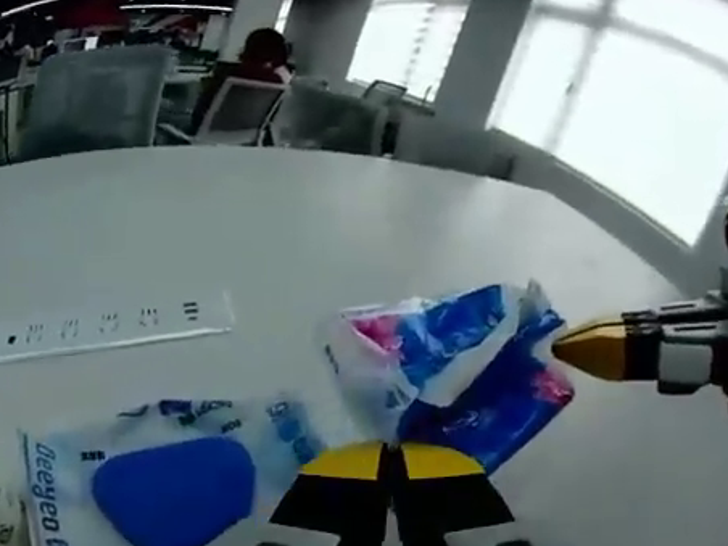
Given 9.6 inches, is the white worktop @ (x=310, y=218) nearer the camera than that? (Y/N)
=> N
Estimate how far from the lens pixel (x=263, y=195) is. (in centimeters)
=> Around 53.3 centimeters
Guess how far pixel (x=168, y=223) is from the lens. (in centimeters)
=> Around 41.0 centimeters
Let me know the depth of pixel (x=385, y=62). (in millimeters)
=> Around 3335 millimeters
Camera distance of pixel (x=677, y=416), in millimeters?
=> Around 288 millimeters
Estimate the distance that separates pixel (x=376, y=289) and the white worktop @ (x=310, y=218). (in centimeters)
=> Around 17.7 centimeters
